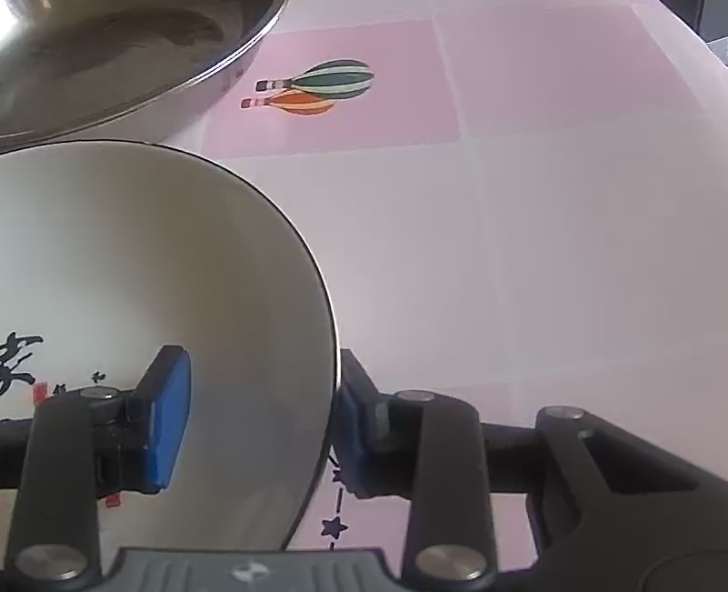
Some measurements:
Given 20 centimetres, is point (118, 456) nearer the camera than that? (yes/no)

yes

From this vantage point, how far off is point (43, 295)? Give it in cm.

Looks like 17.8 centimetres.

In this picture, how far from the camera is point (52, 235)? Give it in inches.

It's roughly 7.1 inches from the lens.

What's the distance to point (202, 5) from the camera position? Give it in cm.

It's about 30.9 centimetres away.

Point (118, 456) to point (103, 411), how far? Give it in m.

Straight line: 0.008 metres.

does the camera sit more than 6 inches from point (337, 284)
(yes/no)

yes

